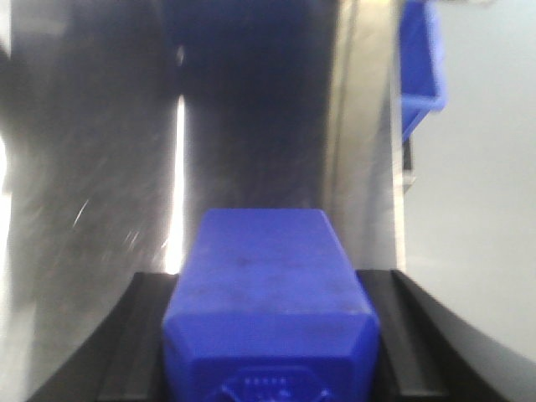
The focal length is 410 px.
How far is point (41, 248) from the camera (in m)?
0.273
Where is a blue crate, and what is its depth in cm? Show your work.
Pixel: (270, 320)
Edges: (169, 305), (371, 305)
Apparent span = 371 − 169 = 202 px
True span ≈ 3.9 cm
Depth = focal length × true span / apparent span = 410 × 3.9 / 202 = 7.9 cm
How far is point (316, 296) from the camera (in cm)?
8.3
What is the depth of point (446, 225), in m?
1.109
